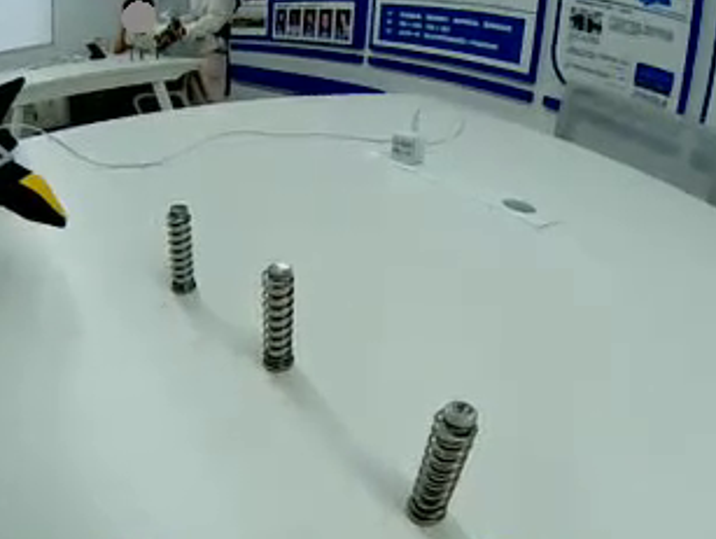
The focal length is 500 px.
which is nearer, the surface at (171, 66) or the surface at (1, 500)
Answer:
the surface at (1, 500)
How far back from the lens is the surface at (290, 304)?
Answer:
0.240 meters
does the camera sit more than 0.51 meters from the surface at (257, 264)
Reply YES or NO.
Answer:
NO
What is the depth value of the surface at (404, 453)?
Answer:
0.211 meters
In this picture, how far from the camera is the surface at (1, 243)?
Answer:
0.352 meters
